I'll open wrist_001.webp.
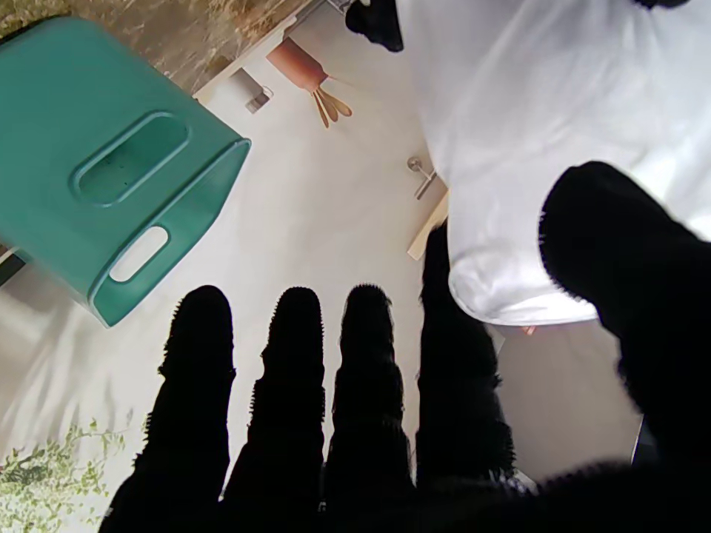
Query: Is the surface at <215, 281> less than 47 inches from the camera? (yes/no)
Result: Yes
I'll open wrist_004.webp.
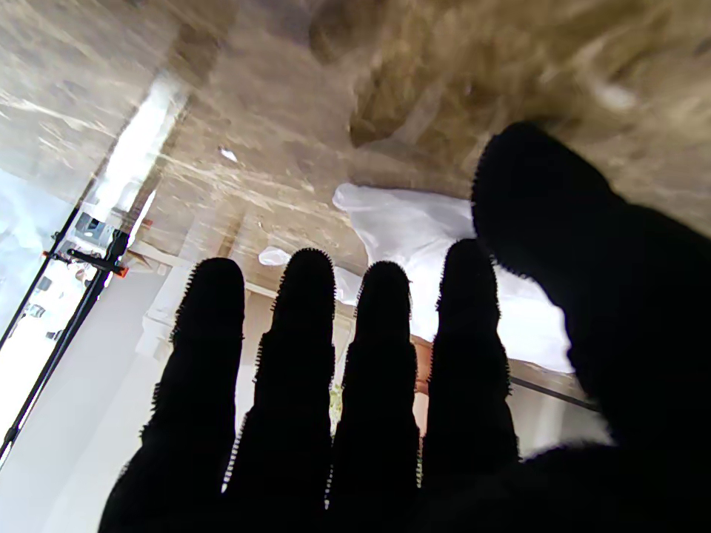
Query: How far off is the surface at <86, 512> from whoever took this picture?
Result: Approximately 27.0 inches
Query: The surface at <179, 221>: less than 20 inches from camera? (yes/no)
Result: Yes
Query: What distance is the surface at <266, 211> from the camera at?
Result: Approximately 8.9 inches
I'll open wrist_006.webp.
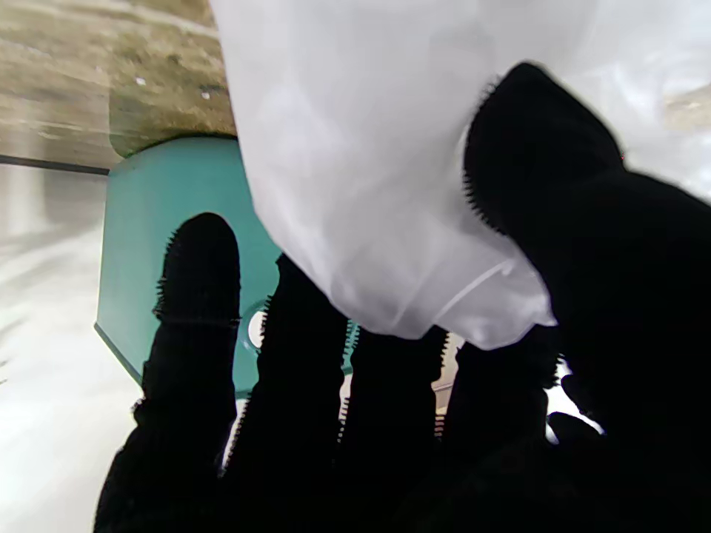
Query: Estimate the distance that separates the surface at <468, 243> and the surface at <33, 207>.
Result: Approximately 21.1 inches
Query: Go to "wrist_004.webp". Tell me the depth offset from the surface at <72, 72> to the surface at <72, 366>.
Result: Approximately 25.6 inches
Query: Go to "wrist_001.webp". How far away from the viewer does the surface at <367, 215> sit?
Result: Approximately 29.1 inches
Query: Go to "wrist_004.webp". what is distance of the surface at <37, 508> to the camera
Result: Approximately 27.8 inches
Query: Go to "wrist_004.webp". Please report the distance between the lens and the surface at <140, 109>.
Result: Approximately 6.3 inches
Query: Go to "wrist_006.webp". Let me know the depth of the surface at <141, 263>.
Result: Approximately 10.3 inches
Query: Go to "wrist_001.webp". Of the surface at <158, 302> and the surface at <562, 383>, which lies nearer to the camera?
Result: The surface at <158, 302>
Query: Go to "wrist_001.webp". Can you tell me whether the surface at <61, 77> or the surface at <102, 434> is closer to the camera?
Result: The surface at <61, 77>
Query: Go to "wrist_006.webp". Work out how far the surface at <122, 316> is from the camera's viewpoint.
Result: Approximately 11.4 inches
